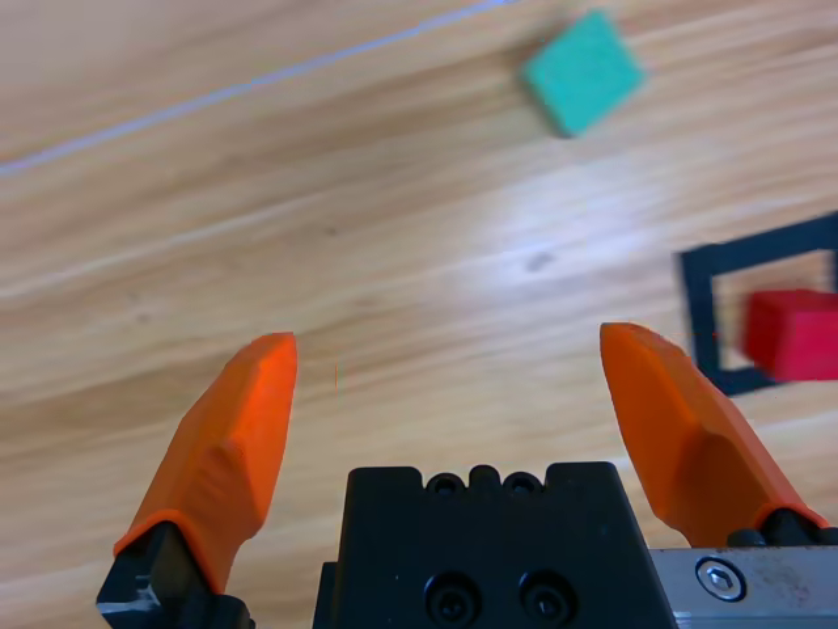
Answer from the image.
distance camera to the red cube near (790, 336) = 274 millimeters
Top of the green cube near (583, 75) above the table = 38 millimeters
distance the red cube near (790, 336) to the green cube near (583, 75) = 177 millimeters
